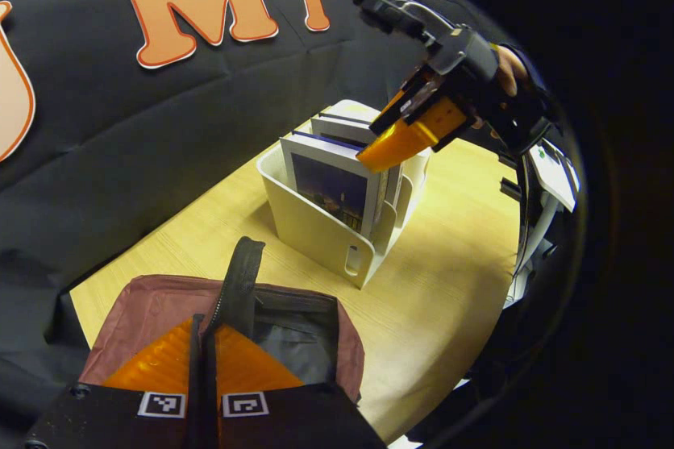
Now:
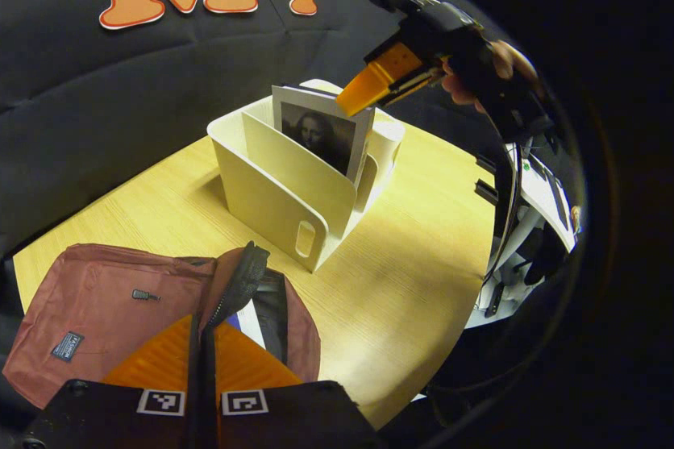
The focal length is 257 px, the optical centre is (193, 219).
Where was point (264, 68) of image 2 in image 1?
[291, 90]
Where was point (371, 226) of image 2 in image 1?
[409, 240]
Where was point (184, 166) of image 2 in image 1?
[229, 196]
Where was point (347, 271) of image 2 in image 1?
[391, 284]
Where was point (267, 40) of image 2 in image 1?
[290, 64]
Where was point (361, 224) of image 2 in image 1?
[401, 238]
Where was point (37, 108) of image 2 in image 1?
[88, 152]
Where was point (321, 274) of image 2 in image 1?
[369, 289]
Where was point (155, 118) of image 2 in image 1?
[199, 153]
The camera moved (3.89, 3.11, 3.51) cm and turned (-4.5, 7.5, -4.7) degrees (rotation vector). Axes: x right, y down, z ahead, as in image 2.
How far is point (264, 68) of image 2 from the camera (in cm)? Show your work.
In image 1: (291, 90)
Lens distortion: too large to triangulate
Depth: about 56.9 cm
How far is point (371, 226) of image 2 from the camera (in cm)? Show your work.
In image 1: (409, 240)
Lens distortion: too large to triangulate
Depth: about 39.0 cm
